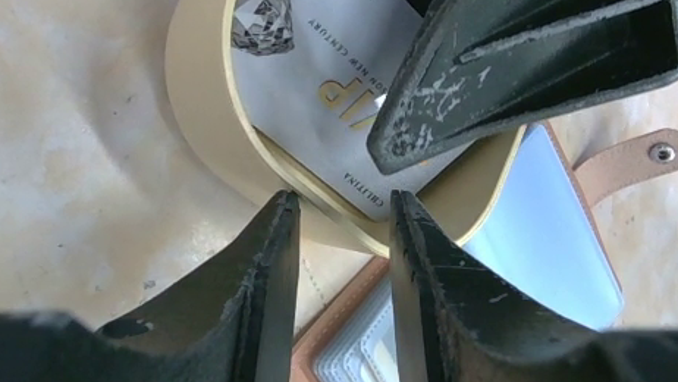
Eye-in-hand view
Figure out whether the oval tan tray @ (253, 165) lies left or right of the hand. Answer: Left
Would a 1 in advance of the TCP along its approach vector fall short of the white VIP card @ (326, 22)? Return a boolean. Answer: True
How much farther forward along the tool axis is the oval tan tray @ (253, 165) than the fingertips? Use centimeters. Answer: 0.6 cm
